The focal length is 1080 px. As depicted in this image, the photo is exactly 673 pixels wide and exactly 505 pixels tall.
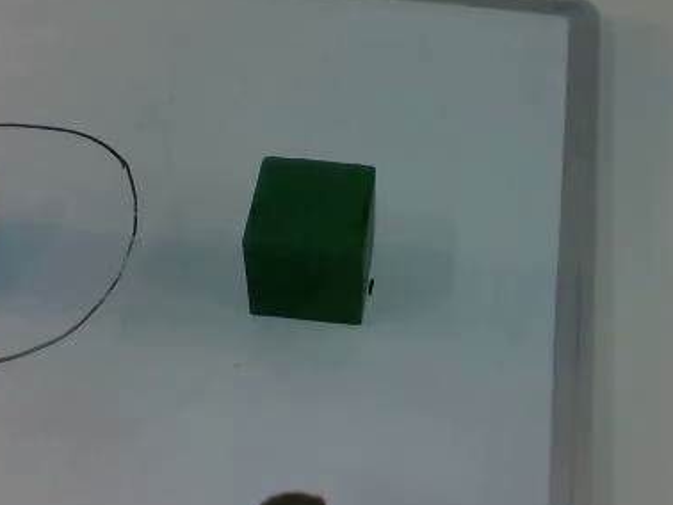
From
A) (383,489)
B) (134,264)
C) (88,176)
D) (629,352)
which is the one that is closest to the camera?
(383,489)

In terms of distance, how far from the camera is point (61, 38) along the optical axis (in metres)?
0.602

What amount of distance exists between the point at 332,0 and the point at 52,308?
251mm

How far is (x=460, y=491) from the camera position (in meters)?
0.412

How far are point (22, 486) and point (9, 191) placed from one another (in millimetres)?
162

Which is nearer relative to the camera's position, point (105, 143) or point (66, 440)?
point (66, 440)

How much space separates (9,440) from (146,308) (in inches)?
3.14

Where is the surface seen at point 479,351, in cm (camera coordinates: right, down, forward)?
(6.1, 4.2, 45.6)

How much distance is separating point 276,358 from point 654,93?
0.845 feet

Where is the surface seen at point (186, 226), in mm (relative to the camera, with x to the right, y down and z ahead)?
(-70, -12, 507)

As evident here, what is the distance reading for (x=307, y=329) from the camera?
0.465m

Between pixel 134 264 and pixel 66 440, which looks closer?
pixel 66 440

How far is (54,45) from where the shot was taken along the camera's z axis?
59.7 centimetres

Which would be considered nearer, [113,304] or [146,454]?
[146,454]

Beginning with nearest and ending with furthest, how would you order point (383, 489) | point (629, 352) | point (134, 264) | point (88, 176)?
point (383, 489) < point (629, 352) < point (134, 264) < point (88, 176)

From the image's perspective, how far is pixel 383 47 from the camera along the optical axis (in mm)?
591

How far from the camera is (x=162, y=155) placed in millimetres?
539

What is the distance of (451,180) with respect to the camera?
0.523m

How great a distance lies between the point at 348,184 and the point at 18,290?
15.5 cm

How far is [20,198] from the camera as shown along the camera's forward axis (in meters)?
0.521

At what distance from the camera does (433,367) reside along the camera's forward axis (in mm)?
451

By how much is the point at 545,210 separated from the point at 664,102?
108 millimetres

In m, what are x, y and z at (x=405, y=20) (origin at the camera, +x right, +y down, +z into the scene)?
(0.038, -0.129, 0.605)
